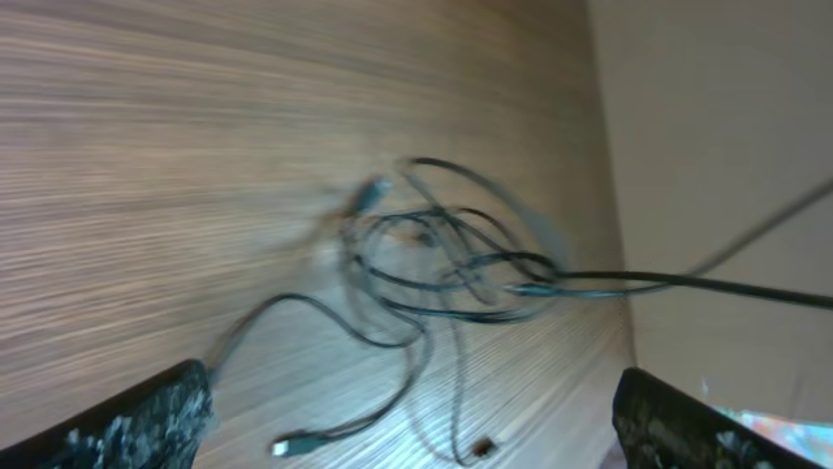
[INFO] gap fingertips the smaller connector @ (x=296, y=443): 23.5 cm
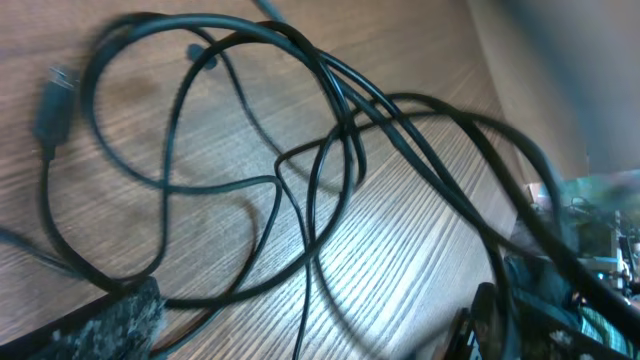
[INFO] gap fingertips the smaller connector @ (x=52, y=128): 14.9 cm
